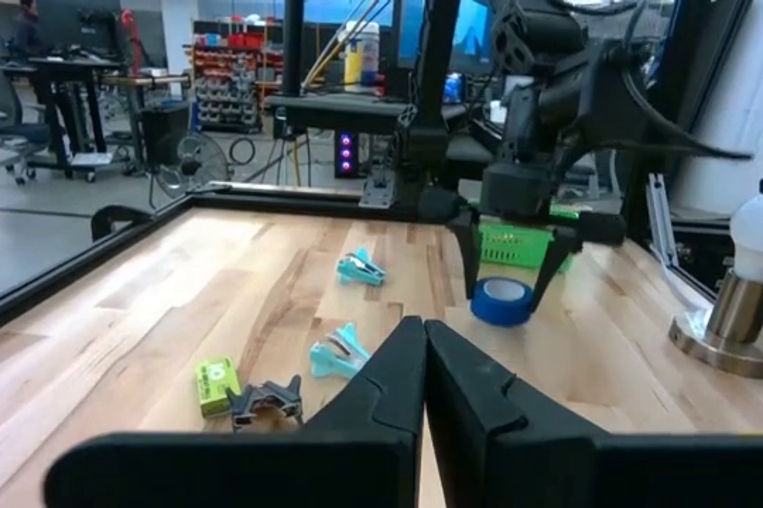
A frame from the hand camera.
Say the blue roll is blown rightward. Does it drift toward the edge or the middle of the image?
the edge
If you extend the line from the blue roll through the small yellow-green printed block at pixel (215, 373) beyond the small yellow-green printed block at pixel (215, 373), does it keep heading left or right horizontally?
left
Suppose two grippers wait at opposite side edges of the image. Which one, left or right, has the longer reach to the small yellow-green printed block at pixel (215, 373)?
right
